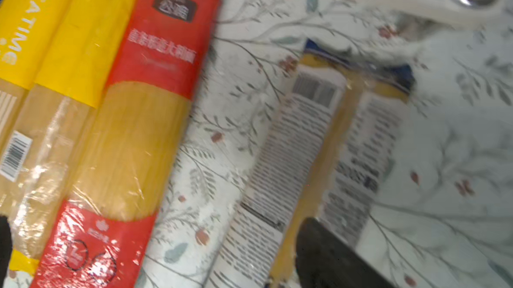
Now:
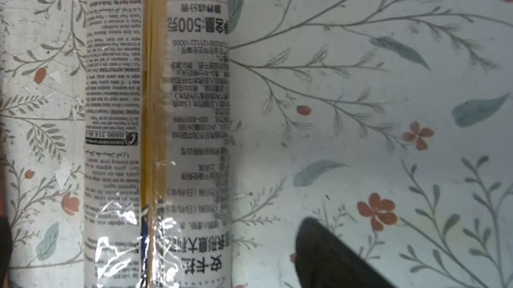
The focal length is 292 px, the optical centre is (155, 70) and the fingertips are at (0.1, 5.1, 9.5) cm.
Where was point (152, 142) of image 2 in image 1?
[294, 237]
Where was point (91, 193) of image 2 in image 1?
[235, 244]
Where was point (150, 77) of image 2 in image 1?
[309, 192]
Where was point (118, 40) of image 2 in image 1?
[295, 154]
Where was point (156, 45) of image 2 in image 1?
[321, 173]
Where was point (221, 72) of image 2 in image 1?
[361, 219]
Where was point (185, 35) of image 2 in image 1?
[346, 179]
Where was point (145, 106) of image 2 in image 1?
[297, 210]
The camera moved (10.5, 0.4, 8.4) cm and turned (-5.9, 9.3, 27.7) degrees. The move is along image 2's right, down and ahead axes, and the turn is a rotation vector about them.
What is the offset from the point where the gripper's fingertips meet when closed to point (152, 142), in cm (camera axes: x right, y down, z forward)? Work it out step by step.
In image 1: (294, 237)
Lens distortion: small
Corrected for the turn = (294, 237) rotated by (5.9, -9.3, -27.7) degrees = (284, 127)
Parallax in x = 284 - 152 = 132 px
Pixels from centre = 284 - 155 = 129 px
Depth = (focal length × move right - pixels from centre × move ahead) / parallax = (292 × 10.5 - 129 × 8.4) / 132 = (3066 - 1083.6) / 132 = 1982.4 / 132 = 15.0 cm
Right of the camera ≈ -0.1 cm
Down from the camera ≈ 3.5 cm
Offset = (right, down, depth) - fingertips = (-0.1, 3.5, 15.0) - (0.1, 5.1, 9.5) = (-0.2, -1.6, 5.5) cm
Between the fingers? no
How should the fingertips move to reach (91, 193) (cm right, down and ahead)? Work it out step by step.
In image 1: (235, 244)
Lens distortion: small
Corrected for the turn = (235, 244) rotated by (5.9, -9.3, -27.7) degrees = (243, 159)
Parallax in x = 243 - 91 = 152 px
Pixels from centre = 243 - 155 = 88 px
Depth = (focal length × move right - pixels from centre × move ahead) / parallax = (292 × 10.5 - 88 × 8.4) / 152 = (3066 - 739.2) / 152 = 2326.8 / 152 = 15.3 cm
Right of the camera ≈ -3.4 cm
Down from the camera ≈ 6.0 cm
Offset = (right, down, depth) - fingertips = (-3.4, 6.0, 15.3) - (0.1, 5.1, 9.5) = (-3.5, 0.9, 5.8) cm
Between the fingers? no
